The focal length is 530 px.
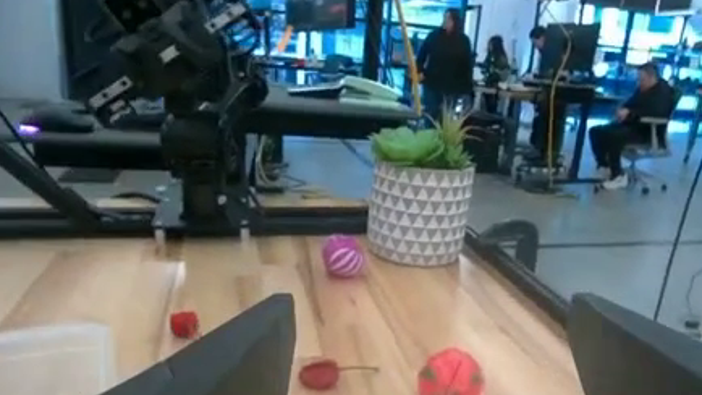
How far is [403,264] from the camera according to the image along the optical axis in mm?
667

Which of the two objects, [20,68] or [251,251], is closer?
[251,251]

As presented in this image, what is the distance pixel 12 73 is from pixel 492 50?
4135mm

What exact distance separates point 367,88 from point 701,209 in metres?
3.727

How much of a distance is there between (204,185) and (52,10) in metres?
4.932

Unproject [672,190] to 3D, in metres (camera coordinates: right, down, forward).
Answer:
(2.900, -0.067, 4.501)

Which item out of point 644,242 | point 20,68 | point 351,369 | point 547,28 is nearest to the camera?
point 351,369

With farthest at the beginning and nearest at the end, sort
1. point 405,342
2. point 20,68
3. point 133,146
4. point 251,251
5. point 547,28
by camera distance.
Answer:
1. point 20,68
2. point 547,28
3. point 133,146
4. point 251,251
5. point 405,342

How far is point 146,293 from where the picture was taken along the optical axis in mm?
552

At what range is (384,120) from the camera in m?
1.016

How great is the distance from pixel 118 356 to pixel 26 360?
8.1 cm

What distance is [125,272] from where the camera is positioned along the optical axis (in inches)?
23.54

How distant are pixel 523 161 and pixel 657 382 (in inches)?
170.52

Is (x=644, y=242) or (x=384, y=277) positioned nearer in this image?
(x=384, y=277)

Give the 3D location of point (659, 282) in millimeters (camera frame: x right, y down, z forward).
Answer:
(1669, 459, 2685)

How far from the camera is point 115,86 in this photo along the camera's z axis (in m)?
0.526

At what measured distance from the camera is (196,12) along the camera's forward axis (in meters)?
0.521

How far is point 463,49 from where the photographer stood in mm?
4261

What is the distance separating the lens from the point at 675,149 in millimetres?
4204

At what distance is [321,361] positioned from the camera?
16.53 inches

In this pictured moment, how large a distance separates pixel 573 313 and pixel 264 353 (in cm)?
6.2

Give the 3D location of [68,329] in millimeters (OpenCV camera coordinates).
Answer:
(-192, 91, 368)

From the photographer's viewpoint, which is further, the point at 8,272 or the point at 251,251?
the point at 251,251
